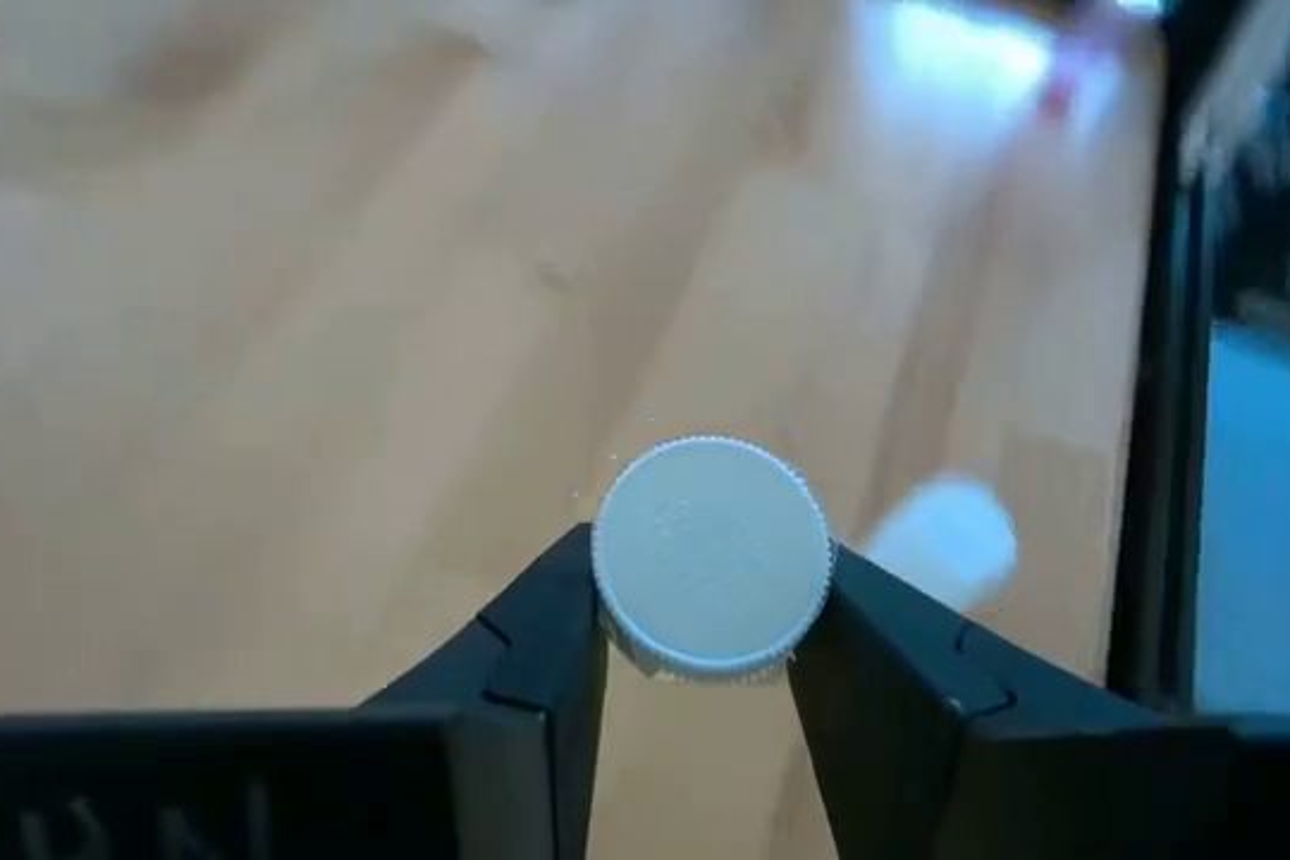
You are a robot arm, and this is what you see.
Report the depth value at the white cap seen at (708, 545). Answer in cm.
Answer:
Close to 8.6 centimetres.
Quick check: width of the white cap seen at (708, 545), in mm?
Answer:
Close to 27 millimetres.
